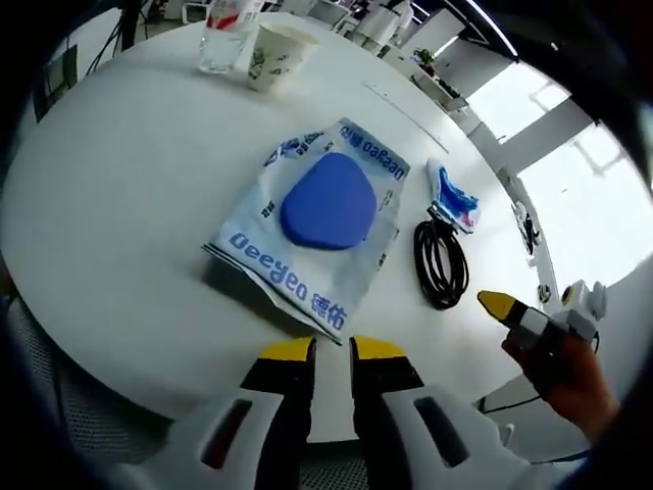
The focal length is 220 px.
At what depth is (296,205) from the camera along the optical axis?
157mm

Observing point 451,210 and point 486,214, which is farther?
point 486,214

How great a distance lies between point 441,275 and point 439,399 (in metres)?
0.193

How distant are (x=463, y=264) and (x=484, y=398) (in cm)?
22.8

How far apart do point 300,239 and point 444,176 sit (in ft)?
0.880

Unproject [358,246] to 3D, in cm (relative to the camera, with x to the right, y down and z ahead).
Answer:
(2.1, 0.3, 18.0)

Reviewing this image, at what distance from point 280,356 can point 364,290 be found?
0.093m

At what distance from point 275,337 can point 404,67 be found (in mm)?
3472

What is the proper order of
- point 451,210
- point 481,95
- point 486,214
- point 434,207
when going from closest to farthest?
1. point 434,207
2. point 451,210
3. point 486,214
4. point 481,95

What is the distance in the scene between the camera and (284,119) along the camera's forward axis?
20.0 centimetres

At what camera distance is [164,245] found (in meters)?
0.105

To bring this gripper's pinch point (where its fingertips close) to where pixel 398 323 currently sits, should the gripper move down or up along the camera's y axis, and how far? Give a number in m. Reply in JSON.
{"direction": "down", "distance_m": 0.021}

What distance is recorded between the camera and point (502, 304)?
175mm

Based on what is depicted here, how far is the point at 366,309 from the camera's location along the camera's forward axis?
166mm

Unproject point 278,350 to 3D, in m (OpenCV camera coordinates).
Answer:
(-0.026, 0.051, 0.090)

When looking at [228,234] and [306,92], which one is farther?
[306,92]

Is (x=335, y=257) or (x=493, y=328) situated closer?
(x=335, y=257)

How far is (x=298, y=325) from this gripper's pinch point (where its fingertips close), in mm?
23

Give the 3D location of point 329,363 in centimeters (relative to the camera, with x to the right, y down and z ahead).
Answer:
(-0.3, 8.4, 13.3)

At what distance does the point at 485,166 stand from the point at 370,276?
41.91 inches

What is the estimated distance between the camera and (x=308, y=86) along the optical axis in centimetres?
25.5

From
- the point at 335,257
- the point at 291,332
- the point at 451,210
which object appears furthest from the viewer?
the point at 451,210

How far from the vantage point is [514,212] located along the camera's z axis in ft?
3.350

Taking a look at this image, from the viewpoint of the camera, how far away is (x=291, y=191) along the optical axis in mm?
160

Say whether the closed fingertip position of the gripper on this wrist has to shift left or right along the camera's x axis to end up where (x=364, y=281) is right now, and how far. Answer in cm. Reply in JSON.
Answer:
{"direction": "right", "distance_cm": 2.8}

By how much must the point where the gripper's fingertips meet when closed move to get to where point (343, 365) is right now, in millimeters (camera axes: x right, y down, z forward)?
(10, 38, 13)

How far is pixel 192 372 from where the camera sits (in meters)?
0.088
